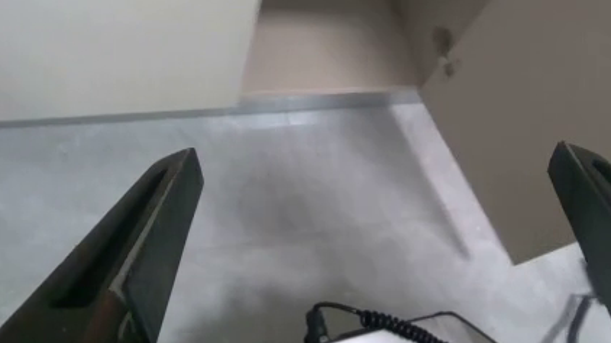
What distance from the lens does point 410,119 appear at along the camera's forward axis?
1.048 m

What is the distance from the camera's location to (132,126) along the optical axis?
2.871 ft

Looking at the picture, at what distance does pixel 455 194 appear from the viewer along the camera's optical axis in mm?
1013

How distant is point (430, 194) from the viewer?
3.267 ft

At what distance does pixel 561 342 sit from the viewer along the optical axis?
0.932m

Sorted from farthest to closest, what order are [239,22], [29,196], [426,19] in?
[426,19], [29,196], [239,22]

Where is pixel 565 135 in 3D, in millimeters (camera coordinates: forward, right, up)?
(664, 382, 54)

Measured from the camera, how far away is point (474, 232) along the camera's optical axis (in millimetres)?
988

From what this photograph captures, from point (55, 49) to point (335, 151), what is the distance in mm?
524

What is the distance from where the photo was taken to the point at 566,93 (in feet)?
2.153

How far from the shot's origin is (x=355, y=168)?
0.966 meters

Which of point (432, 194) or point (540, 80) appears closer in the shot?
point (540, 80)

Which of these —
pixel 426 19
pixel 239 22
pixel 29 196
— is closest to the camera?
pixel 239 22

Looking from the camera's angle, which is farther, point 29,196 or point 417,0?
point 417,0

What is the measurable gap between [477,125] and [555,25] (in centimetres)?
22.7

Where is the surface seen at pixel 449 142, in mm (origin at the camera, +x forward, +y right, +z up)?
(914, 285, 58)

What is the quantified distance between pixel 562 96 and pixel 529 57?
8.0 centimetres

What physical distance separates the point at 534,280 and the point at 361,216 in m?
0.413

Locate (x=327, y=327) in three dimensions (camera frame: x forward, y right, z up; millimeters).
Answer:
(635, 31, -212)

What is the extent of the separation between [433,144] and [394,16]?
0.288m

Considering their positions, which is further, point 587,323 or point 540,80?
point 587,323

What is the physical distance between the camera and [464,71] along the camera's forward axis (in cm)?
83.6

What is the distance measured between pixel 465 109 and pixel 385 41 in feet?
0.737
